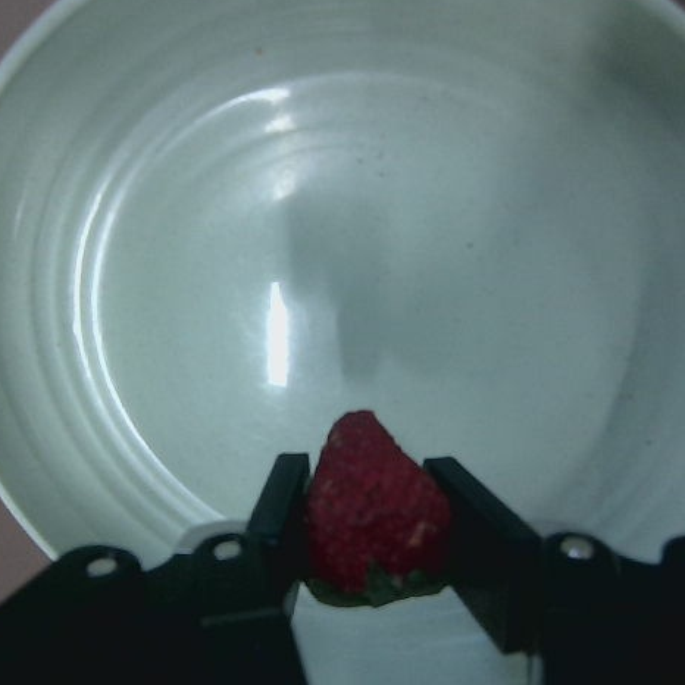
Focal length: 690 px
Operator: In the picture from the camera on the wrist, what's the up/down difference between the plate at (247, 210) and the gripper's direction line in m?
Robot: Up 0.065m
Operator: Relative to my gripper, is the plate on the left or the right?
Robot: Left
Operator: distance camera the plate
Give it in m.
Robot: 0.166m
